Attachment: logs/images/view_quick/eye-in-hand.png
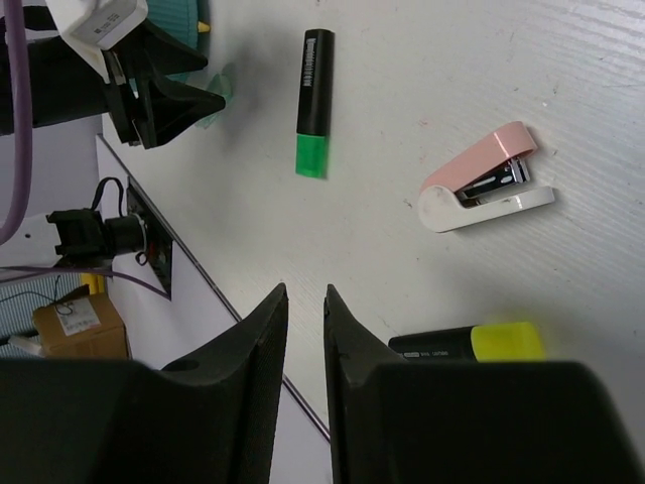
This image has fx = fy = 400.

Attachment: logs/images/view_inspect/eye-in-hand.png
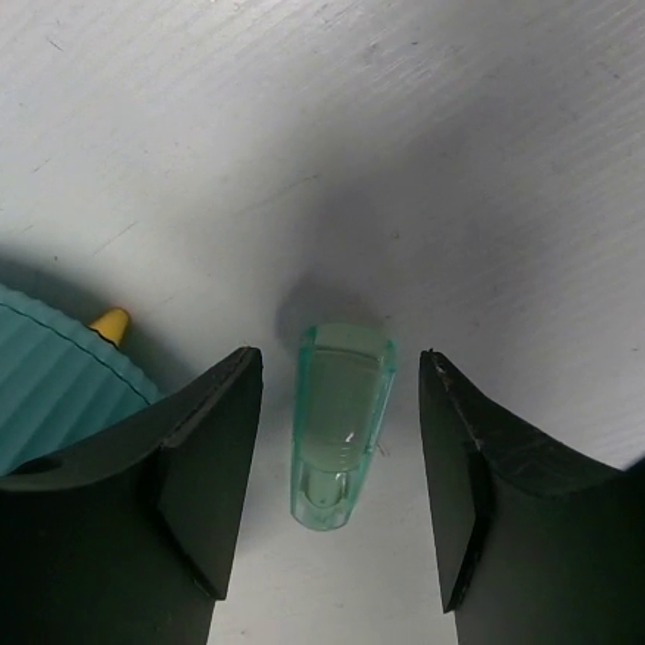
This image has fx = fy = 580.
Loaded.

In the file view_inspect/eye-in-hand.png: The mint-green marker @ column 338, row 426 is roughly three centimetres across.
